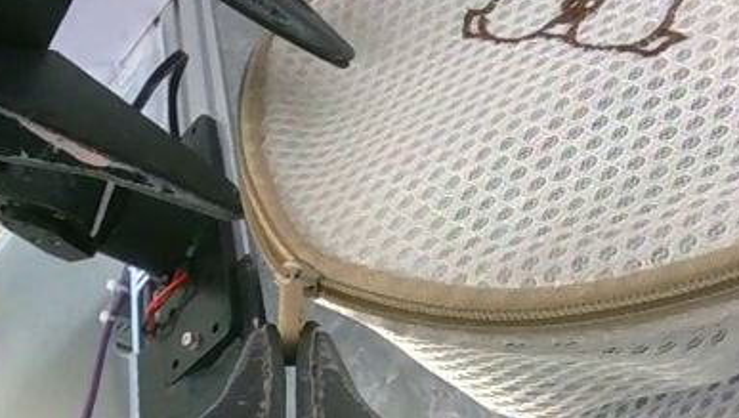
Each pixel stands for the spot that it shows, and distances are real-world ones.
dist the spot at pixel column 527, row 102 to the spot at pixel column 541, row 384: 6.2 cm
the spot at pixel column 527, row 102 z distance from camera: 17.7 cm
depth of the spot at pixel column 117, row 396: 53.7 cm
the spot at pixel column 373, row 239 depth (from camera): 16.8 cm
